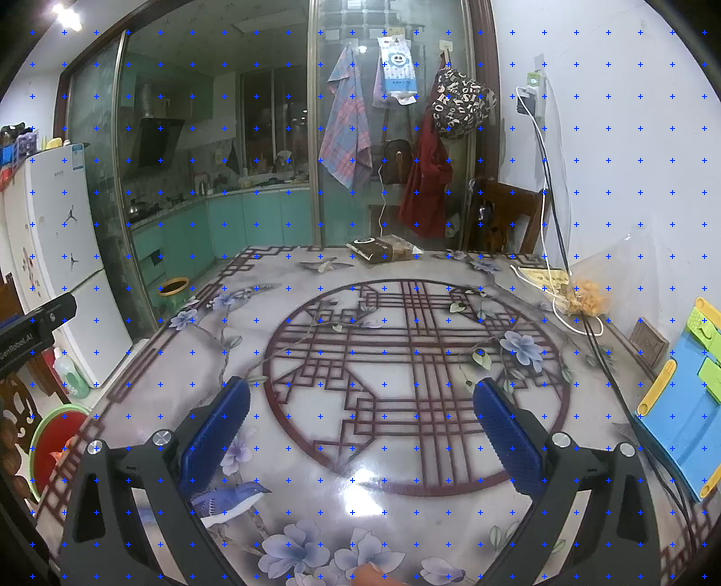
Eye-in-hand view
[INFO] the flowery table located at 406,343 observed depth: 38.3 centimeters
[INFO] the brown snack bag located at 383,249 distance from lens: 62.8 centimeters
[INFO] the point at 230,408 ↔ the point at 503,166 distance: 119.5 centimeters
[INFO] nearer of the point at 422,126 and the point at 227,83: The point at 422,126
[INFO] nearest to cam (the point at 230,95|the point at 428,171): The point at 428,171
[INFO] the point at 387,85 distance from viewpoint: 79.8 centimeters
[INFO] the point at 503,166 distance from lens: 91.5 centimeters
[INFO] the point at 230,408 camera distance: 8.8 centimeters
